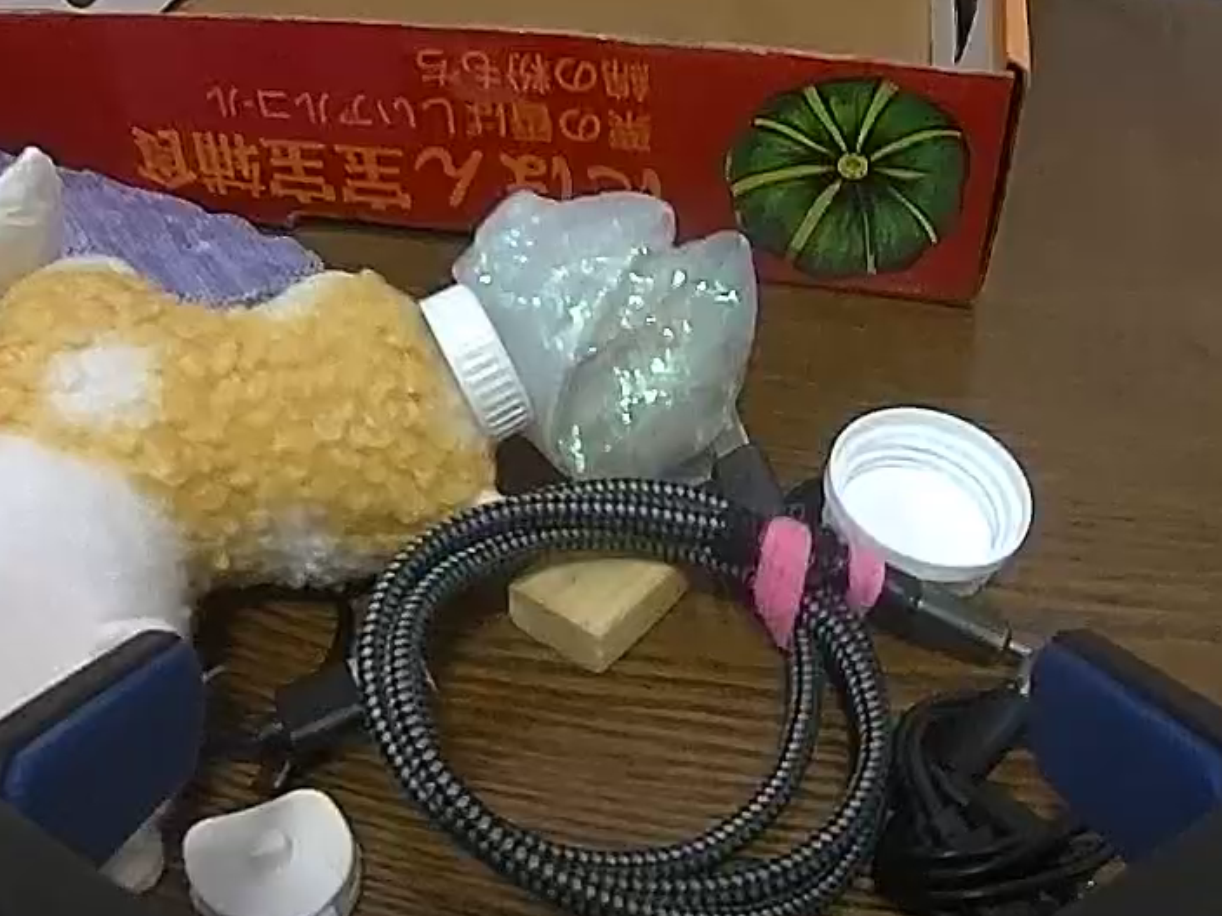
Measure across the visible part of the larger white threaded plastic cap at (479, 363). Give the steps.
Physical size ~ 2.9 cm
Opposite edges: (442, 289), (515, 433)
Size in pixels = sqrt((515 - 442)**2 + (433 - 289)**2) = 161 px
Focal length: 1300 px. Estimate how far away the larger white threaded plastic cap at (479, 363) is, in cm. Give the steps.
Depth = focal length * physical size / size in pixels = 1300 * 2.9 / 161 = 23.4 cm
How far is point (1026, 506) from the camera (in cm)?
24.3
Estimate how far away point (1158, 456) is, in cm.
28.0
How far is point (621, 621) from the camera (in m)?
0.226
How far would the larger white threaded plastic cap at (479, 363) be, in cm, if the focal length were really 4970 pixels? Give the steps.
Depth = focal length * physical size / size in pixels = 4970 * 2.9 / 161 = 89.5 cm
